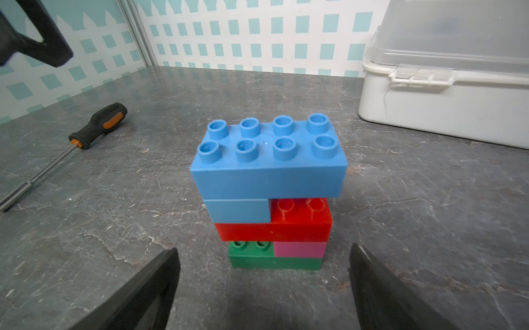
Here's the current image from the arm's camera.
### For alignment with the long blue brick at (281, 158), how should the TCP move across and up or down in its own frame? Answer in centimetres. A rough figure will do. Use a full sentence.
The end effector points straight at the long blue brick at (281, 158) after shifting 0 centimeters to the right and 5 centimeters up.

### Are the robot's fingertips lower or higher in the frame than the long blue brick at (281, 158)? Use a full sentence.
In the frame, the robot's fingertips appear lower than the long blue brick at (281, 158).

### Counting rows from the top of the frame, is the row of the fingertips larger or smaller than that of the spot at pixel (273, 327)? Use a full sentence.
The row number is smaller for the fingertips.

